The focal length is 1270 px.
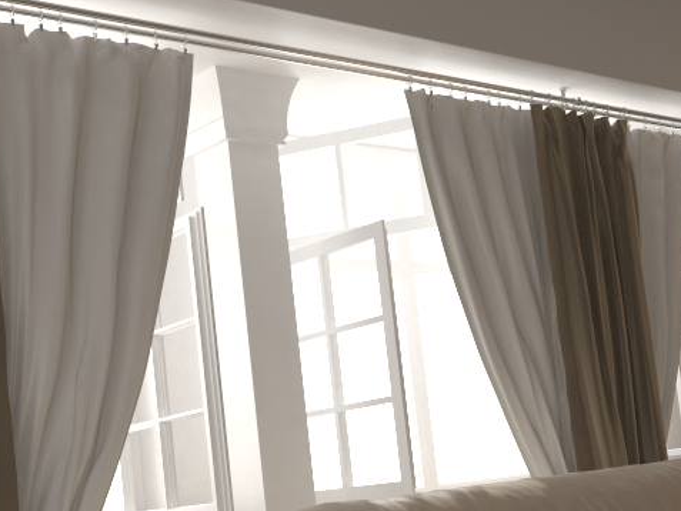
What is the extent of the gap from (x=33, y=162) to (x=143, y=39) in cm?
70

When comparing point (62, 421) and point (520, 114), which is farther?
point (520, 114)

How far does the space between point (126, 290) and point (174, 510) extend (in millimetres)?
792

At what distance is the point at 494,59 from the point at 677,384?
67.2 inches

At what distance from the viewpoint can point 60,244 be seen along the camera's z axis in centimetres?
326

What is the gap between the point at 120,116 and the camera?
3467 millimetres

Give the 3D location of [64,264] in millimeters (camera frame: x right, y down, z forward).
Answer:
(-695, 26, 3259)

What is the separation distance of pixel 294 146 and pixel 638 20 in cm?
139

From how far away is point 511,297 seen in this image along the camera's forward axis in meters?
4.36

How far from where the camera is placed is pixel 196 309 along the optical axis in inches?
146

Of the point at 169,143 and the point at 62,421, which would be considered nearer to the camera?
the point at 62,421

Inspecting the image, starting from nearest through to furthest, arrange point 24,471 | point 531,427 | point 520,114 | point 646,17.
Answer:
point 24,471 → point 531,427 → point 520,114 → point 646,17

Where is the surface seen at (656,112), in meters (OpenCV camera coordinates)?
(1.29, -0.59, 5.17)

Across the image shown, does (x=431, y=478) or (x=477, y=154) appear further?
(x=431, y=478)

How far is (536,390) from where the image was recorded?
14.1 feet

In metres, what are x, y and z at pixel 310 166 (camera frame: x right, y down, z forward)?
(-0.12, -0.35, 5.06)

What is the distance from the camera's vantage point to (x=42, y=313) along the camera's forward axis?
10.5 ft

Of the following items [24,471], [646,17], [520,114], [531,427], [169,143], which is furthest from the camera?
[646,17]

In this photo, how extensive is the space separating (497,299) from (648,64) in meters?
1.21

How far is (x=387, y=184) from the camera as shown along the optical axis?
5.24 m

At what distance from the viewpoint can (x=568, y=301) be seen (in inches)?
174

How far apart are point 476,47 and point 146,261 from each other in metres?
1.42

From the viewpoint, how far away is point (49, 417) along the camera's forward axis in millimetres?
3216
